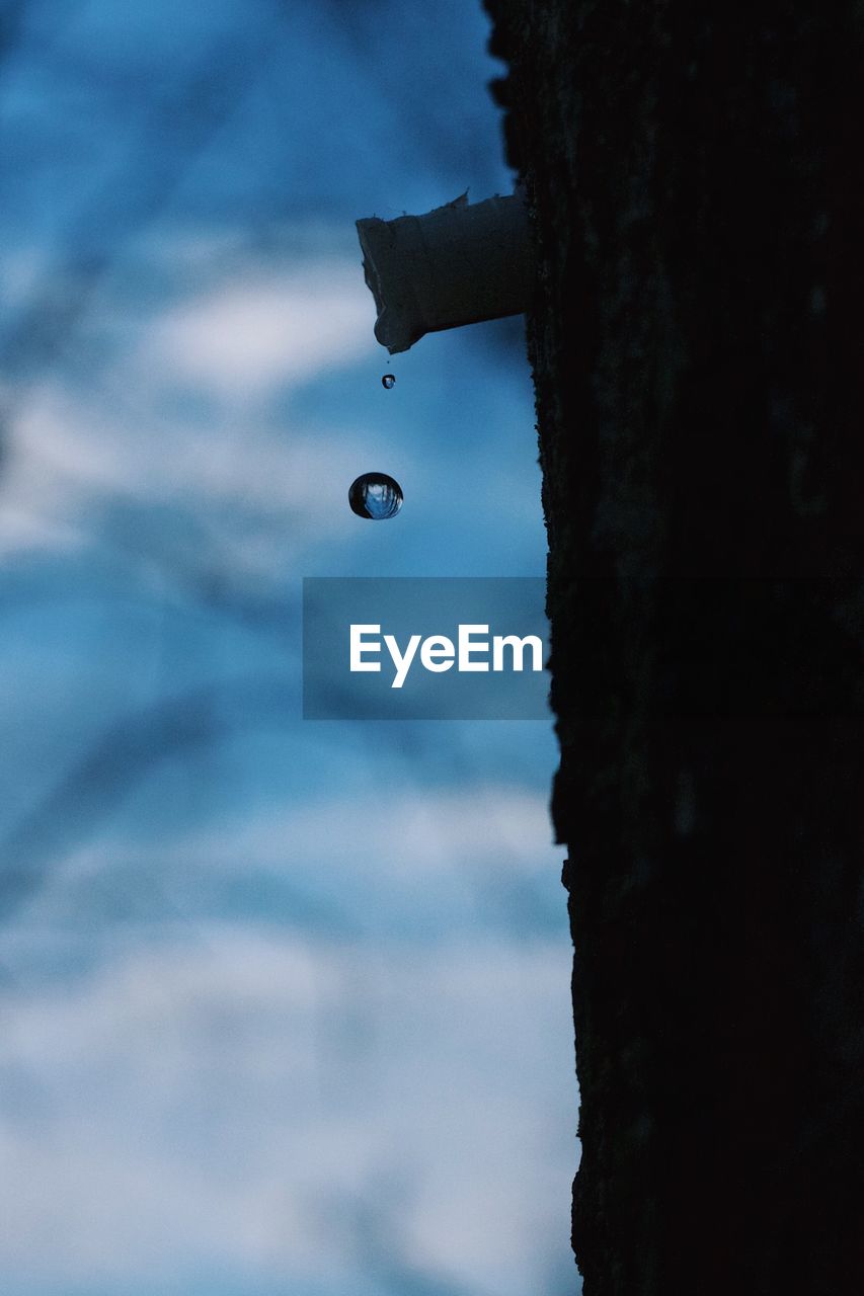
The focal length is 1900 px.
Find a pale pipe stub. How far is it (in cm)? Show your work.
Position in the image: (448, 267)
Opposite edges: (373, 293), (531, 239)
Size in pixels = √((531 − 373)² + (293 − 239)²) = 167 px
Actual size ≈ 1.6 cm
Depth = focal length × actual size / size in pixels = 1900 × 1.6 / 167 = 18.2 cm
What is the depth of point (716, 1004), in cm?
13.8
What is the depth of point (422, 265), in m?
0.182
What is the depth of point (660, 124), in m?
0.143
